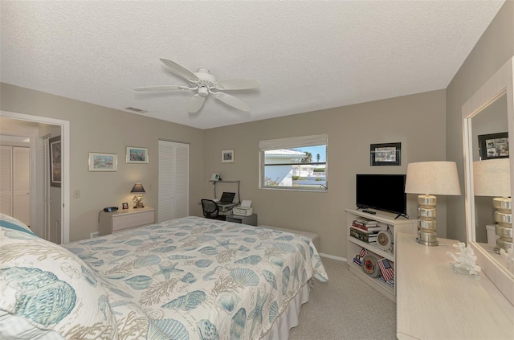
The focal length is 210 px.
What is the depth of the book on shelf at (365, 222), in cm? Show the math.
Edge pixels: (354, 219), (377, 225)
True size ≈ 33.1 cm
Apparent size = √((377 - 354)² + (225 - 219)²) = 24 px
Distance = focal length · true size / apparent size = 210 · 33.1 / 24 = 289.6 cm
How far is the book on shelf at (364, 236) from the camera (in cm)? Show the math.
Edge pixels: (349, 233), (376, 238)
True size ≈ 37.0 cm
Apparent size = √((376 - 349)² + (238 - 233)²) = 27 px
Distance = focal length · true size / apparent size = 210 · 37.0 / 27 = 287.8 cm
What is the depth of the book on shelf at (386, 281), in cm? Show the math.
Edge pixels: (379, 276), (394, 283)
True size ≈ 20.1 cm
Apparent size = √((394 - 379)² + (283 - 276)²) = 17 px
Distance = focal length · true size / apparent size = 210 · 20.1 / 17 = 248.3 cm
